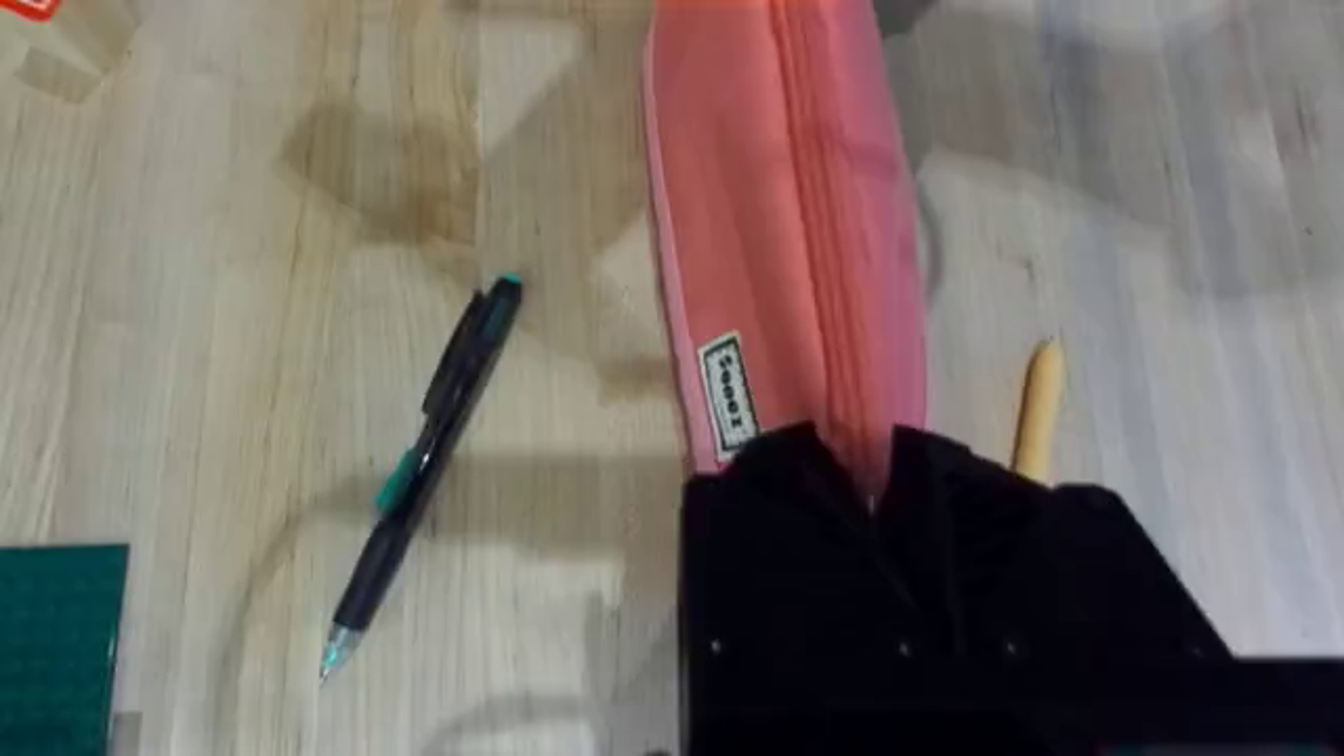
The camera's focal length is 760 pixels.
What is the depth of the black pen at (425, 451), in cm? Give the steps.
True size ≈ 14.7 cm
Edges: (319, 675), (509, 275)
Size in the image = √((509 − 319)² + (675 − 275)²) = 443 px
Depth = focal length × true size ÷ size in the image = 760 × 14.7 ÷ 443 = 25.2 cm
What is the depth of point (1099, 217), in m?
0.301
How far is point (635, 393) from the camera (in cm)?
27.5
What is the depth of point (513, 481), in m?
0.266
